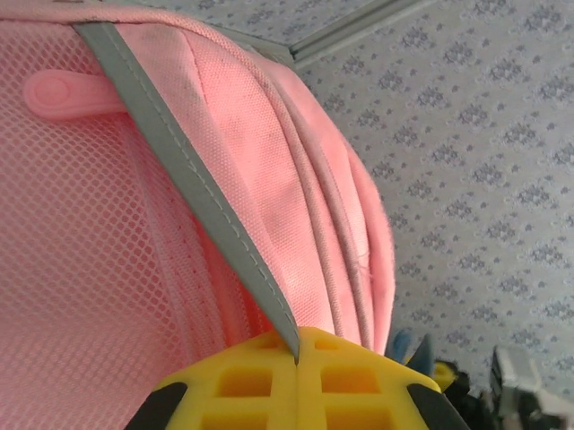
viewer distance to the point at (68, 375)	88 mm
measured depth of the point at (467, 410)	321 mm
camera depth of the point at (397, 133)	734 mm
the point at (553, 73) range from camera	582 mm
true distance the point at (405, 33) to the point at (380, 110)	150 mm
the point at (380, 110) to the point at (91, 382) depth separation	647 mm
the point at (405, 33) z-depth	677 mm
